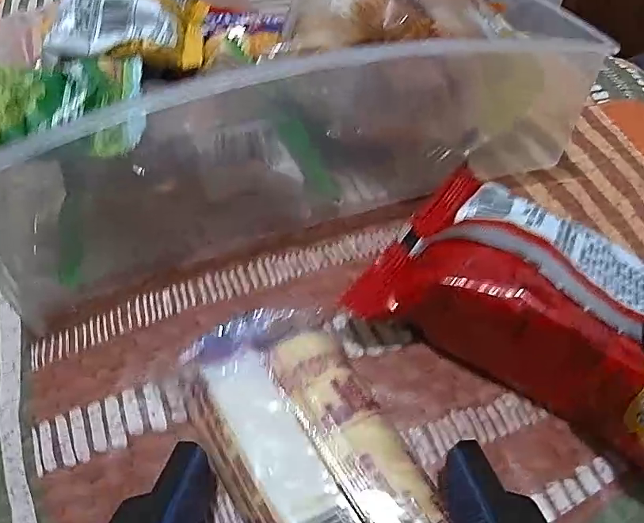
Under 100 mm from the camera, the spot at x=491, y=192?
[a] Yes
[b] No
b
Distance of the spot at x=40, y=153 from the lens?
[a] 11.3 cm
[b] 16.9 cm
a
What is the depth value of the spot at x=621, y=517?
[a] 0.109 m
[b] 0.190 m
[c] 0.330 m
a
